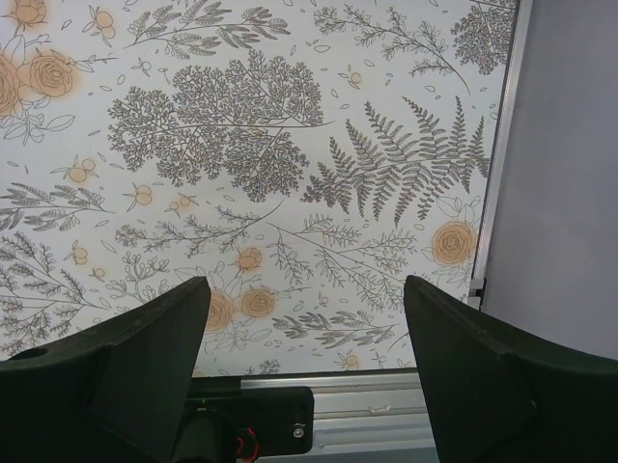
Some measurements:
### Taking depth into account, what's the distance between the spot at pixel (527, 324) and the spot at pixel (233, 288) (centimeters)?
25.6 cm.

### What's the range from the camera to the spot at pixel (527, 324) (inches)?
13.0 in.

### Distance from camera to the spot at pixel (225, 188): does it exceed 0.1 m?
Yep.

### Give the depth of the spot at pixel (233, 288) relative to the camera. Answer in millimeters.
312 mm.

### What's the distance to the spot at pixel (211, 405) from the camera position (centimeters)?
33.0 cm.

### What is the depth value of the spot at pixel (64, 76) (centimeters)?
25.4 cm.

